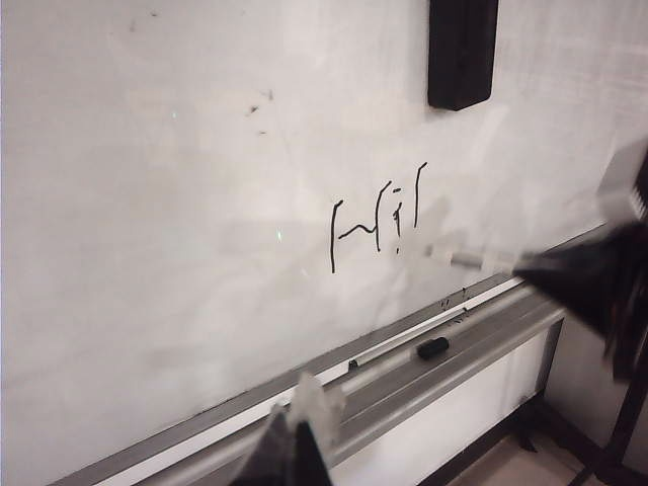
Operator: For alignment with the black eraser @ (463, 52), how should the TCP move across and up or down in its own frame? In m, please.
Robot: right by 0.108; up by 0.147
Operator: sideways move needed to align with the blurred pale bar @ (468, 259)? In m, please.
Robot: right by 0.134
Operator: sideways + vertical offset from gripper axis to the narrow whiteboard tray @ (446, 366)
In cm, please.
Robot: right by 12.7; down by 14.8
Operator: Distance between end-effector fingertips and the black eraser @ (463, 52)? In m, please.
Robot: 0.289
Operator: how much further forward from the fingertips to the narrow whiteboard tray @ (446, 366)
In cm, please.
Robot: 21.2
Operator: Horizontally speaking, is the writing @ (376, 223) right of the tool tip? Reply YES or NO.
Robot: YES.
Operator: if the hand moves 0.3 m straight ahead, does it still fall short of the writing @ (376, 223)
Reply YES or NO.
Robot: NO.
